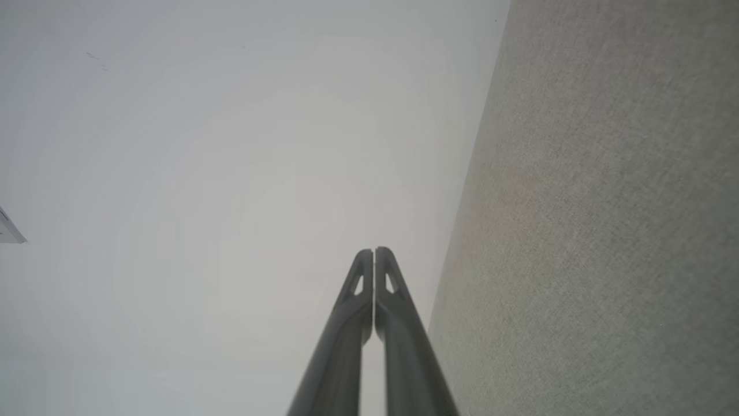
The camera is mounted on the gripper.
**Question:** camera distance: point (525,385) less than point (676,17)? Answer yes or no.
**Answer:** no

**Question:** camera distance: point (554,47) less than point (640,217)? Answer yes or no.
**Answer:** no

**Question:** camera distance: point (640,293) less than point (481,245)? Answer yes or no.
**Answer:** yes

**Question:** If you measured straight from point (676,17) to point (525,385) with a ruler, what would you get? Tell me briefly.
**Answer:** 0.26 metres or so.

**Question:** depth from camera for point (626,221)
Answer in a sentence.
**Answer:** I'd say 0.15 metres.

